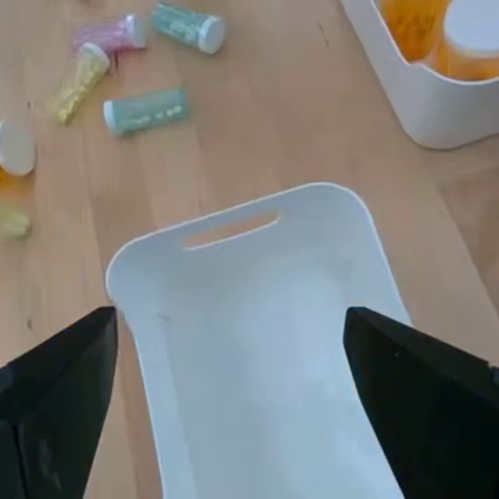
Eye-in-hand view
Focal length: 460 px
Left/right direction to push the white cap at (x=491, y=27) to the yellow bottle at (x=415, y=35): left.
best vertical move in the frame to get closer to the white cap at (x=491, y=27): up
